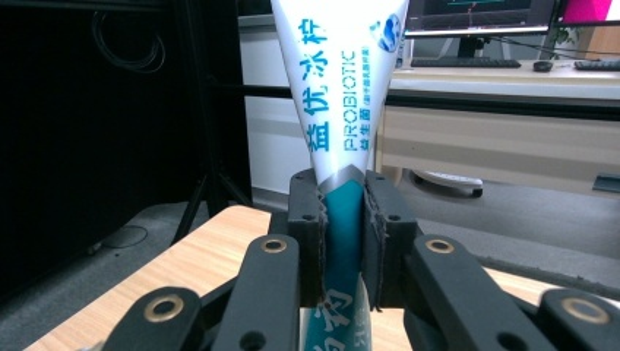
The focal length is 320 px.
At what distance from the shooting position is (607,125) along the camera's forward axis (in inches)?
41.68

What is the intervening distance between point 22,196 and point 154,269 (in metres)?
0.964

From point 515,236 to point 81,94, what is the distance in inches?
74.82

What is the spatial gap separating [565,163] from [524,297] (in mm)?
1031

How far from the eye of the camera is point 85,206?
126.8 cm

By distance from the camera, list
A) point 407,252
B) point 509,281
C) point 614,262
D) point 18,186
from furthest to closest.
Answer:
point 614,262
point 18,186
point 509,281
point 407,252

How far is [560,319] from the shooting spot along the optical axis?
5.2cm

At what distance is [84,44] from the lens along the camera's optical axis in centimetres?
112.4

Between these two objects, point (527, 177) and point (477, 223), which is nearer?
point (527, 177)

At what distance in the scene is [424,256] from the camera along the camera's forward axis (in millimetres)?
66

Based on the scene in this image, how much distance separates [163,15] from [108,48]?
283 millimetres

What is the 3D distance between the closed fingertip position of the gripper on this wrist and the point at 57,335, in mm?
429

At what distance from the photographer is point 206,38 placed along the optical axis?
132.7cm

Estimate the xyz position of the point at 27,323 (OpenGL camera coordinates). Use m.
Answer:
(-0.981, -0.518, -1.100)

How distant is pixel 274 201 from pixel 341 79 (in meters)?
1.723

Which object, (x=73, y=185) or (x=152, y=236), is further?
(x=152, y=236)

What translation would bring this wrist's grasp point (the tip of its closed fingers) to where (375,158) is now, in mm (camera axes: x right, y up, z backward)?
(292, 82, -1345)

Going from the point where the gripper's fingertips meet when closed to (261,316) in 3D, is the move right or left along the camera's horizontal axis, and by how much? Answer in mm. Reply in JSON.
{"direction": "left", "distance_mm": 17}

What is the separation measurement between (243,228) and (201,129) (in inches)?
38.10

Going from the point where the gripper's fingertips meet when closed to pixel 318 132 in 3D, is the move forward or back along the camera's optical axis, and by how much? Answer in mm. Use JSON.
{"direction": "back", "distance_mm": 24}

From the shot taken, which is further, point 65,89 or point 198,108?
point 198,108

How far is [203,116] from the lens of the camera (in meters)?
1.364

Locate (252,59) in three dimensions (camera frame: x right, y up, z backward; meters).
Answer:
(-0.268, 0.545, -1.490)

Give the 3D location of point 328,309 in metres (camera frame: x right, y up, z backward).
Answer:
(0.005, -0.038, -0.091)

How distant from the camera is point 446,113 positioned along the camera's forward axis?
4.151ft

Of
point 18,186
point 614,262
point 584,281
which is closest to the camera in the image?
point 18,186

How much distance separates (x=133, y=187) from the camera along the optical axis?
1.441 meters
